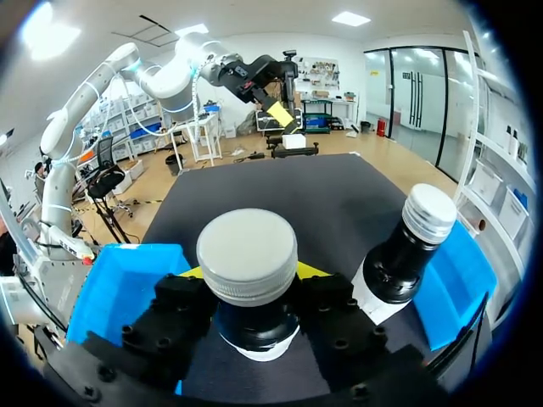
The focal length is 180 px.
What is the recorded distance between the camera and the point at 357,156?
61.3 centimetres

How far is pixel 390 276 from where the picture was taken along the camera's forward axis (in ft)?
0.32

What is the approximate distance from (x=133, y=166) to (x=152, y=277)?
3.07 meters

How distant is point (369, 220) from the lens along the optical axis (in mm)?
333

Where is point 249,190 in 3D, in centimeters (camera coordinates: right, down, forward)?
(-3.1, -2.1, 47.2)

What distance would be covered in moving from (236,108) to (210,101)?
644mm

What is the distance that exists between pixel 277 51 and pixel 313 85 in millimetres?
1173

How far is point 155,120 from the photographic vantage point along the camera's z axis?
339.0 centimetres

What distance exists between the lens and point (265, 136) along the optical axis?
346.2cm

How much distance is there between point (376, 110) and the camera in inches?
133.90

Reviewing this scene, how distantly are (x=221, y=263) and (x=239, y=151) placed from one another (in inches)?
118.98

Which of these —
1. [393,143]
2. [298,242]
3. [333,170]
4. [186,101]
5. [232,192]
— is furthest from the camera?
[393,143]

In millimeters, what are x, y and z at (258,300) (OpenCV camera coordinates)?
(-1, 44, 69)

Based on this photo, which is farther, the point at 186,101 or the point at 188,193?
the point at 188,193

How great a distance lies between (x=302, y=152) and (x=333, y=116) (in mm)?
2294

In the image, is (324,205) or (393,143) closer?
(324,205)

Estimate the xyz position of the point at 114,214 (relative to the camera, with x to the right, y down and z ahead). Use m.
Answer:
(-1.865, 0.211, 1.714)

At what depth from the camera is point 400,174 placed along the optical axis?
1914mm

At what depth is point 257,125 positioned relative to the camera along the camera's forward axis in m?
3.38

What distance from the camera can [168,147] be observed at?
3.29 meters

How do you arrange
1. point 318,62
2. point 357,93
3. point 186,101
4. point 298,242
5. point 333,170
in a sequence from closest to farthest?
point 298,242 < point 186,101 < point 333,170 < point 318,62 < point 357,93

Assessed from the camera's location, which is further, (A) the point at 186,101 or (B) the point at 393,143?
(B) the point at 393,143

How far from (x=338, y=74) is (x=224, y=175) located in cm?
447.7
